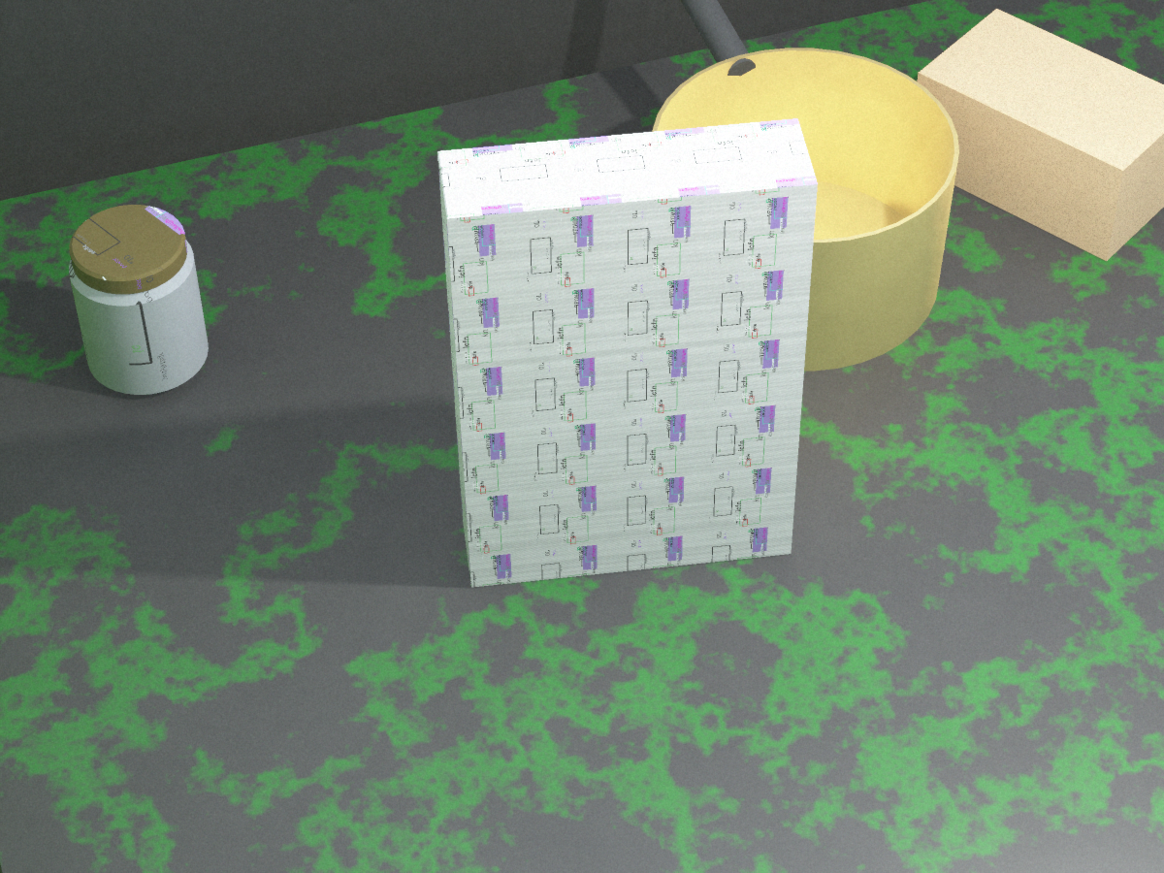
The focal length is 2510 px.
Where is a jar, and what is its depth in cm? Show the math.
Pixel: (138, 300)
Edges: (119, 205), (156, 393)
Apparent span = √((156 − 119)² + (393 − 205)²) = 192 px
Real span ≈ 12.3 cm
Distance = focal length × real span / apparent span = 2510 × 12.3 / 192 = 160.8 cm
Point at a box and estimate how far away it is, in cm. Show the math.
Pixel: (1052, 132)
Edges: (1006, 209), (1085, 50)
Apparent span = √((1085 − 1006)² + (209 − 50)²) = 178 px
Real span ≈ 12.4 cm
Distance = focal length × real span / apparent span = 2510 × 12.4 / 178 = 174.9 cm
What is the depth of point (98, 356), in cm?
162.3
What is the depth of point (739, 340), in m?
1.404
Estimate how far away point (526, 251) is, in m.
1.337
